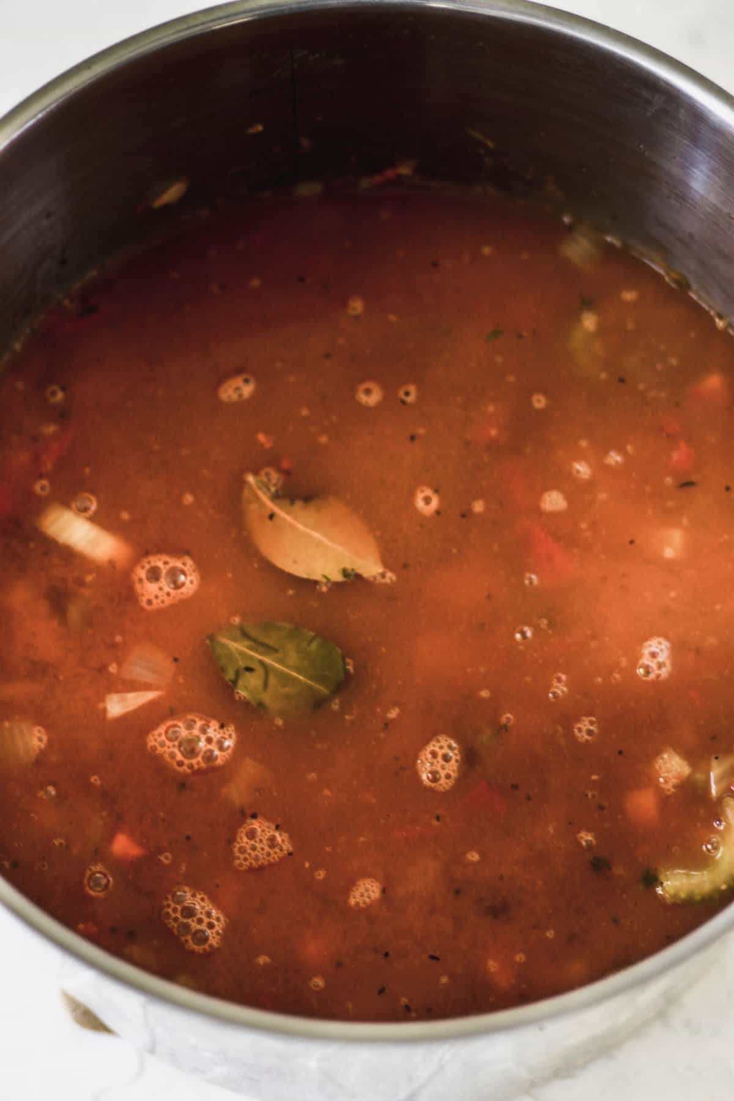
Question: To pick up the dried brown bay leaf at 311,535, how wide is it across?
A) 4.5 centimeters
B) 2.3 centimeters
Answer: B)

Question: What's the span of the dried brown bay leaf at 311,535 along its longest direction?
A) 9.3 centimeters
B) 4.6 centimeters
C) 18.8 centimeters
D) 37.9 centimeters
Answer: B)

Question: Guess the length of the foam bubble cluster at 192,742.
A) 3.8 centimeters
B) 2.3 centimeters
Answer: B)

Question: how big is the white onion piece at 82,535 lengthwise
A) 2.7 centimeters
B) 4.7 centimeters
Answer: A)

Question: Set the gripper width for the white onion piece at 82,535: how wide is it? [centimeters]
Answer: 0.9 centimeters

